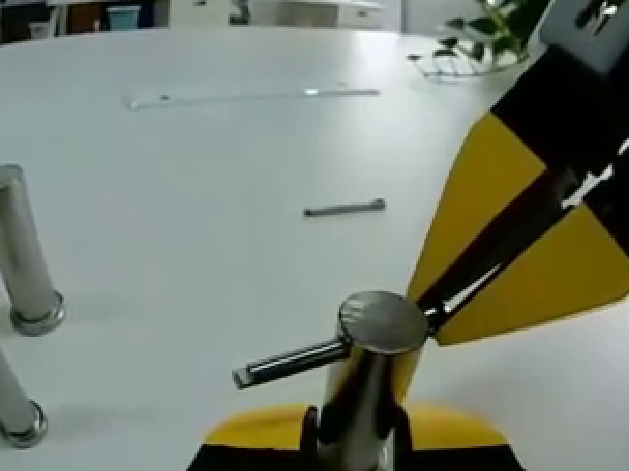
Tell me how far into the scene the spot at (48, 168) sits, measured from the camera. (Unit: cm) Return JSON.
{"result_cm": 26.5}
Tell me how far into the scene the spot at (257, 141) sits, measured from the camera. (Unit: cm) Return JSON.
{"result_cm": 33.4}
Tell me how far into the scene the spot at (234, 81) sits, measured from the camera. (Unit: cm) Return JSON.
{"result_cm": 48.6}
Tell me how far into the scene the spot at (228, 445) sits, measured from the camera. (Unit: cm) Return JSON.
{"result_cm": 8.4}
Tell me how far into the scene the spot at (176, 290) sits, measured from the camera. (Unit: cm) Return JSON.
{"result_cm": 18.4}
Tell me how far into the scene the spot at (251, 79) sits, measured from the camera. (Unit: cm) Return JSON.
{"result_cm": 50.2}
